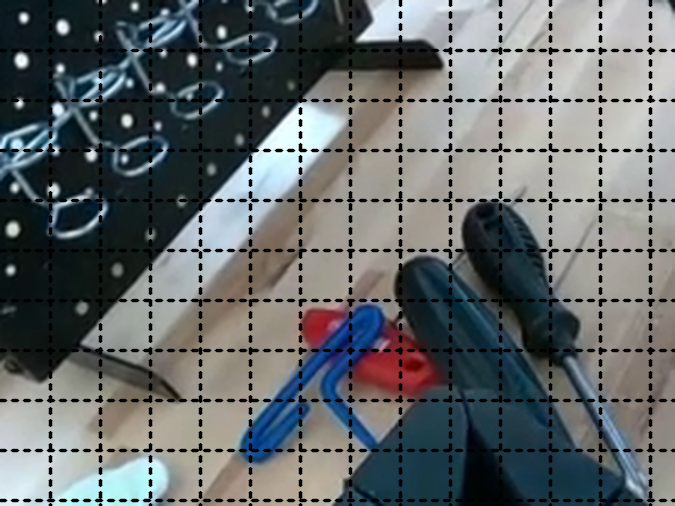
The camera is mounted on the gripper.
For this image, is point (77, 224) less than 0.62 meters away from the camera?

yes

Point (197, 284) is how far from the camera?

0.433 meters

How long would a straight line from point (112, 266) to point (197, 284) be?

0.051 meters

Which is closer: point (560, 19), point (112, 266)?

point (112, 266)

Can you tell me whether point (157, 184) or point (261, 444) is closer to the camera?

point (261, 444)

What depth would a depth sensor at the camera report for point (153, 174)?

0.407 meters

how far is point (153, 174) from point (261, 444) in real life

0.157 meters

